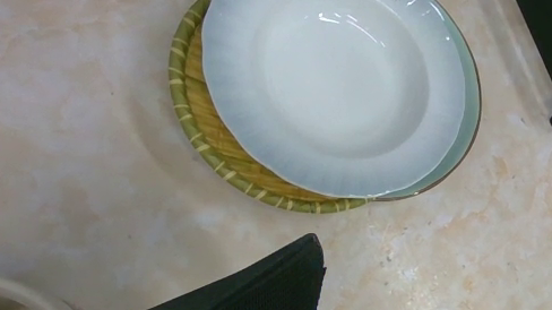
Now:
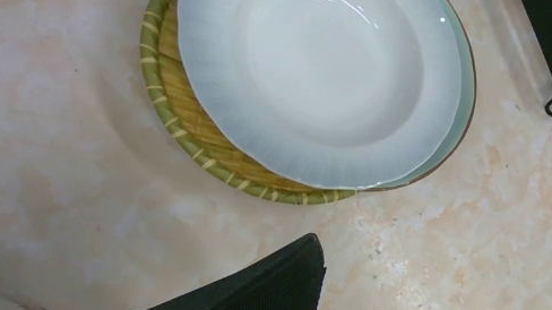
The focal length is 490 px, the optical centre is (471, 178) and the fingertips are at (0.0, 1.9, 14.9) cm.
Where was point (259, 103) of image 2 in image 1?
[275, 119]
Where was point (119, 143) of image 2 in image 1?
[149, 158]
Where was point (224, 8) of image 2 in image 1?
[243, 33]
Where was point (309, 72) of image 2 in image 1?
[321, 90]
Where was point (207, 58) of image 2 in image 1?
[228, 78]
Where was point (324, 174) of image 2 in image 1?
[335, 184]
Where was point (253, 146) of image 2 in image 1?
[270, 158]
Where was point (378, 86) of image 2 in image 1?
[386, 102]
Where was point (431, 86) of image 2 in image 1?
[436, 101]
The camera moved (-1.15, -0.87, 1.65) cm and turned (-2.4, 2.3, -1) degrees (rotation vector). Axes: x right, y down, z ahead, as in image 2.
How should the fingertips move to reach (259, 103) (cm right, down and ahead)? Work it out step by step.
In image 1: (275, 119)
Lens distortion: small
With the camera's turn undone = (275, 119) rotated by (2.4, -2.3, 1) degrees = (252, 93)
Parallax in y = 93 - 103 = -10 px
Pixels from centre = 93 - 178 = -85 px
Depth = (focal length * move down - pixels from centre * move ahead) / parallax = (490 * (-0.87) - (-85) * 1.65) / (-10) = (-426.3 - (-140.25)) / (-10) = -286.05 / (-10) = 28.6 cm
Right of the camera = (x - centre x) * depth / focal length = (259 - 471) * 28.6 / 490 = -12.4 cm
Down from the camera = (y - centre y) * depth / focal length = (103 - 178) * 28.6 / 490 = -4.4 cm
From the fingertips = (right, down, depth) - fingertips = (-12.4, -4.4, 28.6) - (0.0, 1.9, 14.9) = (-12.4, -6.3, 13.7) cm
Between the fingers? no
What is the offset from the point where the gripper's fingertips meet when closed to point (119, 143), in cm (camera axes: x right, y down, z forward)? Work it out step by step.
In image 1: (149, 158)
Lens distortion: small
With the camera's turn undone = (149, 158) rotated by (2.4, -2.3, 1) degrees = (120, 131)
Parallax in y = 131 - 143 = -12 px
Pixels from centre = 131 - 178 = -47 px
Depth = (focal length * move down - pixels from centre * move ahead) / parallax = (490 * (-0.87) - (-47) * 1.65) / (-12) = (-426.3 - (-77.55)) / (-12) = -348.75 / (-12) = 29.1 cm
Right of the camera: about -21.2 cm
Down from the camera: about -2.1 cm
From the fingertips = (right, down, depth) - fingertips = (-21.2, -2.1, 29.1) - (0.0, 1.9, 14.9) = (-21.2, -4.0, 14.2) cm
Between the fingers? no
